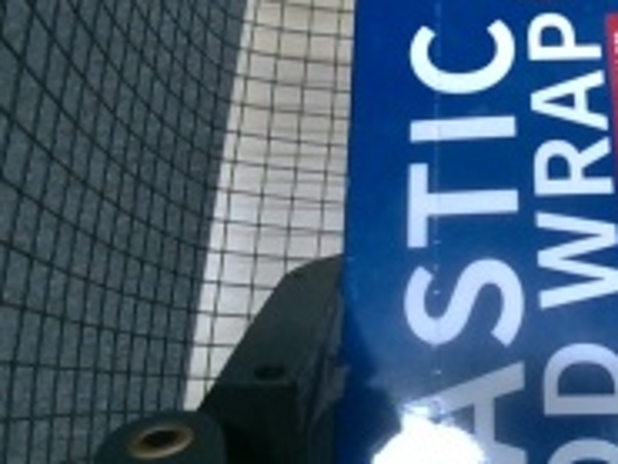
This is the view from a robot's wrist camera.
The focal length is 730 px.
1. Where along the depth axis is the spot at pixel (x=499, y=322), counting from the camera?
I'd estimate 8.1 centimetres.
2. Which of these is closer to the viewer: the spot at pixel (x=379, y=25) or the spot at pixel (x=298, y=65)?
The spot at pixel (x=379, y=25) is closer to the camera.
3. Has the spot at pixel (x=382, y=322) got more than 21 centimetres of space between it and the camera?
no
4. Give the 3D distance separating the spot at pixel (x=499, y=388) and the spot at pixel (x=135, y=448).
My estimate is 3.8 centimetres.
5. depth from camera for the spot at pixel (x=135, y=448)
Looks like 7.0 centimetres.
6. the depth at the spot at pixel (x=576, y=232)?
I'd say 8.2 centimetres.
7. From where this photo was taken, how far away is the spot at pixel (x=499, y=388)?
Somewhere near 7.8 centimetres.
